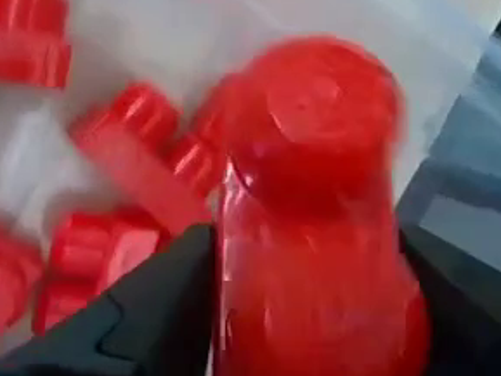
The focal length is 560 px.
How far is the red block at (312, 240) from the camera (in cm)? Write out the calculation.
Real size ≈ 2.7 cm
Edge pixels: (218, 243), (397, 239)
Apparent size = √((397 - 218)² + (243 - 239)²) = 179 px
Depth = focal length · real size / apparent size = 560 · 2.7 / 179 = 8.4 cm
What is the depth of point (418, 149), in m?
0.326
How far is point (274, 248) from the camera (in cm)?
8.3
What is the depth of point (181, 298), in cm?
7.4
